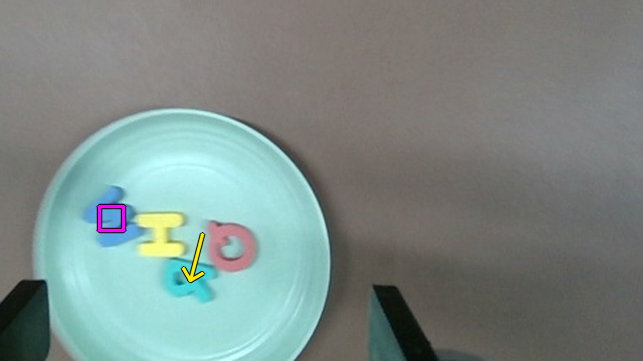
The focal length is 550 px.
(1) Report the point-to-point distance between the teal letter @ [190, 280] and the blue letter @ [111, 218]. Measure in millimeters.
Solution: approximately 70 mm
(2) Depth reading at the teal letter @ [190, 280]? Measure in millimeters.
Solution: approximately 377 mm
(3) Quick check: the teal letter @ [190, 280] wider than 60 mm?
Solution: no
